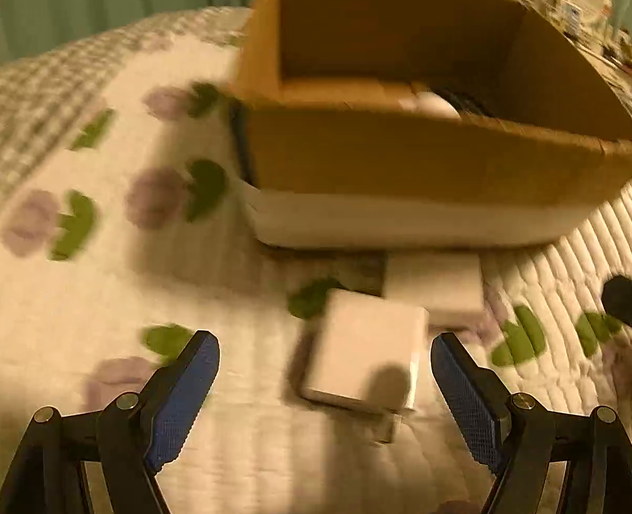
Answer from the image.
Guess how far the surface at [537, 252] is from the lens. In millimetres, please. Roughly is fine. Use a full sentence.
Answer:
The distance between the lens and the surface at [537, 252] is 187 millimetres.
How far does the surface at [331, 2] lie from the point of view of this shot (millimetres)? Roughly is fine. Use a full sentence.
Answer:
The camera sees the surface at [331, 2] at a depth of 189 millimetres.
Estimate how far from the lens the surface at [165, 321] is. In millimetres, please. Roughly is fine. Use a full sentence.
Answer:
The estimated depth of the surface at [165, 321] from the camera is 141 millimetres.
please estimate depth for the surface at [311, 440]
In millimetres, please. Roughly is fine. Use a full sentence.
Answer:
The distance from the camera to the surface at [311, 440] is 121 millimetres.
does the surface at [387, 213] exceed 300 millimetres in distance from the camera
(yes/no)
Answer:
no
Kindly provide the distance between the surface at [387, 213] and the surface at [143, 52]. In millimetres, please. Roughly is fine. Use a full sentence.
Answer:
Between the surface at [387, 213] and the surface at [143, 52], the distance is 301 millimetres.
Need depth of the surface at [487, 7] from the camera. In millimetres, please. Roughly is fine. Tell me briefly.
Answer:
The depth at the surface at [487, 7] is 179 millimetres.
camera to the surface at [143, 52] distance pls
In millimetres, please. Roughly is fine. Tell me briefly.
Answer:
The depth at the surface at [143, 52] is 244 millimetres.
